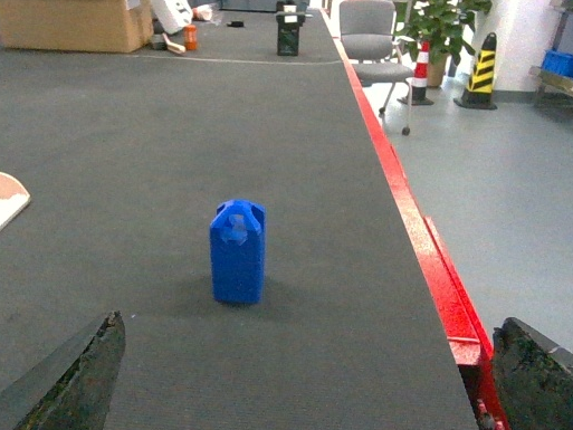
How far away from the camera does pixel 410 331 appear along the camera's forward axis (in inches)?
15.74

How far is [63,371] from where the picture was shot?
76 millimetres

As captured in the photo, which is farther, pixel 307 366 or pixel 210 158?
pixel 210 158

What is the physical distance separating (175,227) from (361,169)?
1.071 ft

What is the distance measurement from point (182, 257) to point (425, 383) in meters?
0.269

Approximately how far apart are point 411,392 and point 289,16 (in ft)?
4.316

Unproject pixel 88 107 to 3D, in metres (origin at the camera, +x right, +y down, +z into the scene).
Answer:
(-0.432, -0.235, 0.959)

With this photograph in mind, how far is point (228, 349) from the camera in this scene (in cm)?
36.9

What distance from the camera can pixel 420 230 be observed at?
565 mm

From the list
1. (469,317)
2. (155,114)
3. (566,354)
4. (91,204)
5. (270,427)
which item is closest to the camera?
(566,354)

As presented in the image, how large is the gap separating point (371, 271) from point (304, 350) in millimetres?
136

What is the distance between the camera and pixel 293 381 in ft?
1.131

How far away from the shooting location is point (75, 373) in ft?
0.249

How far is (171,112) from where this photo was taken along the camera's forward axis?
952 millimetres

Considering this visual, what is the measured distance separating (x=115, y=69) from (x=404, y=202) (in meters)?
1.022

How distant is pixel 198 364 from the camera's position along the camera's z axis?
13.91 inches

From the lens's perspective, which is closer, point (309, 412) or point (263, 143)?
point (309, 412)

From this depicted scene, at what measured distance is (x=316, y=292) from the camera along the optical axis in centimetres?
44.1

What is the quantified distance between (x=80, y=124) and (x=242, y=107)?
34.0 cm

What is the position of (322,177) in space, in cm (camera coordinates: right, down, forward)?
(5.4, -5.8, 69.1)

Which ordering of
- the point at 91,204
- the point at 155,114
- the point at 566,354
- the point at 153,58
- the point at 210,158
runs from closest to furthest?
1. the point at 566,354
2. the point at 91,204
3. the point at 210,158
4. the point at 155,114
5. the point at 153,58

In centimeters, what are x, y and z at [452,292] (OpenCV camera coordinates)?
(16.9, 7.9, 46.2)

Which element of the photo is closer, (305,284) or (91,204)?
(305,284)
